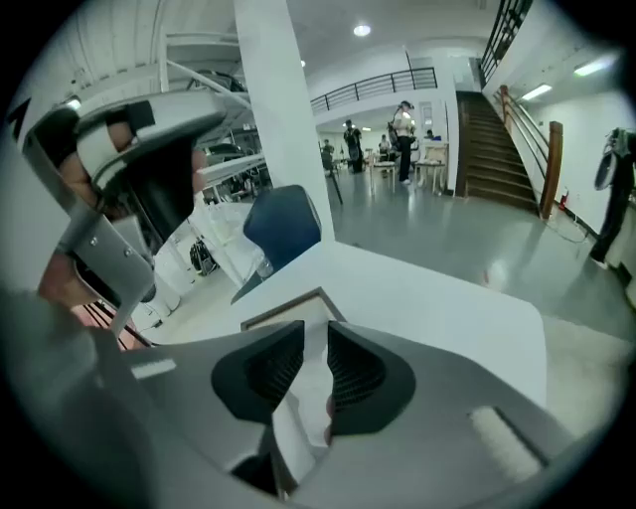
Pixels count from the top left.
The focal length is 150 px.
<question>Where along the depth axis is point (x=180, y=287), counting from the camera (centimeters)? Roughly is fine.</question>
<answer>About 167 centimeters</answer>
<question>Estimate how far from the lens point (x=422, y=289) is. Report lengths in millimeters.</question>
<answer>About 249 millimeters</answer>
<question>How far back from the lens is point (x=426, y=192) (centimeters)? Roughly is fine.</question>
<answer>About 202 centimeters</answer>
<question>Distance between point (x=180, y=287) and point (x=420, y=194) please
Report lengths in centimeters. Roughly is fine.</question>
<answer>About 383 centimeters</answer>
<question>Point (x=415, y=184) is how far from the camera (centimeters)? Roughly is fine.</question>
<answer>About 236 centimeters</answer>
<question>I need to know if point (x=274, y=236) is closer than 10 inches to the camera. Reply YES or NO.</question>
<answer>NO</answer>
